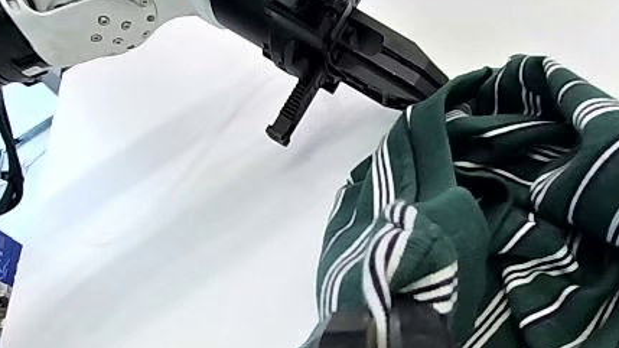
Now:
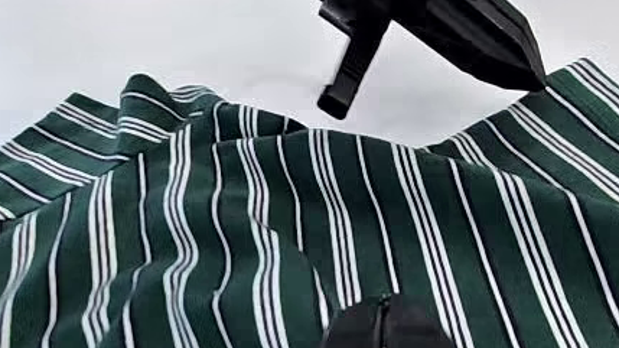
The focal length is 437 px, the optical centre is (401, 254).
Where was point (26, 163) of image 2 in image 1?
moved
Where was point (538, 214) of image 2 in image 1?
moved
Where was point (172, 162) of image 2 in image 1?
moved
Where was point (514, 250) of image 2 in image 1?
moved
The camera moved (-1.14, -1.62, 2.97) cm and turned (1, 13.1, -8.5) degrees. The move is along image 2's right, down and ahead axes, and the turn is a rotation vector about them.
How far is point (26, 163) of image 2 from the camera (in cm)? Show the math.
Match in image 1: it moved, so can't triangulate
Depth by eye: about 21.7 cm
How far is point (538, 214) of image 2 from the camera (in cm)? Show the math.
Match in image 1: it moved, so can't triangulate
Depth by eye: about 16.8 cm
